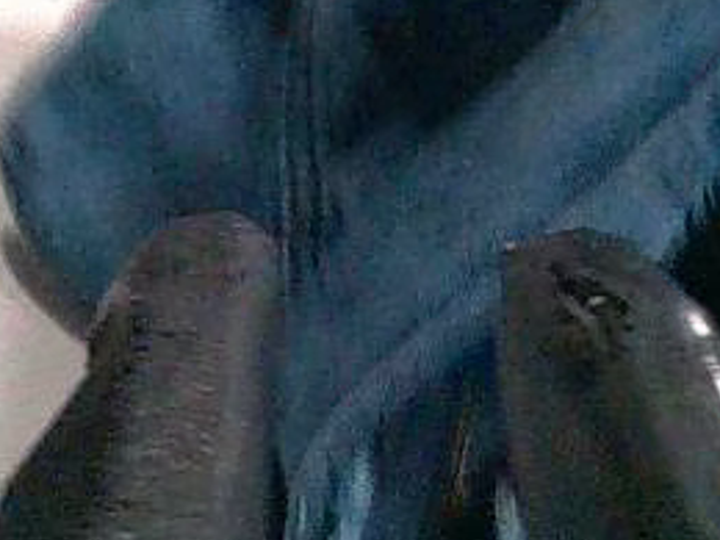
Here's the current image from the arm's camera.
point [306, 170] depth from viewpoint:
26.9 cm
3D dist point [275, 112] to point [361, 81]:
2.4 cm
depth of point [253, 173]:
27.8 cm
